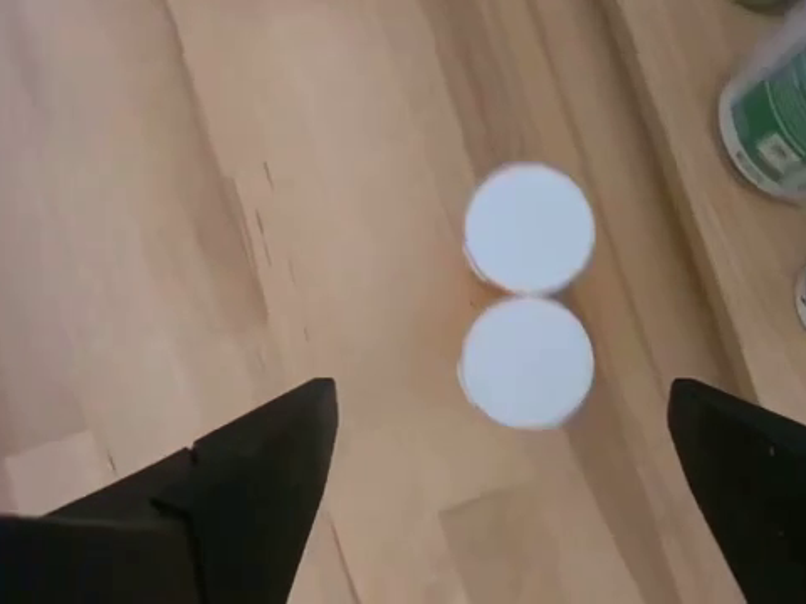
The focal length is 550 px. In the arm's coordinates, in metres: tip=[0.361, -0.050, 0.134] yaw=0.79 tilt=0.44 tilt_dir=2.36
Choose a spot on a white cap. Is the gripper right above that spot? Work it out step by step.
White cap: at (526, 361)
Where the gripper would land: (488, 379)
Error right in the image: about 0.013 m
Error up in the image: about 0.006 m
Image right, in the arm's axes = (cos(yaw), sin(yaw)) = (cos(0.79), sin(0.79)) = (0.704, 0.710)
Image up, in the arm's axes = (-sin(yaw), cos(yaw)) = (-0.710, 0.704)
Move = error right * image right + error up * image up = 0.013 * (0.704, 0.710) + 0.006 * (-0.710, 0.704) = (0.005, 0.013) m
Target = tip + move = (0.361, -0.050) + (0.005, 0.013) = (0.366, -0.037) m
Length of the move = sqrt(0.005^2 + 0.013^2) = 0.014 m
Lined up (within 0.02 m)? 0.014 < 0.02, so yes
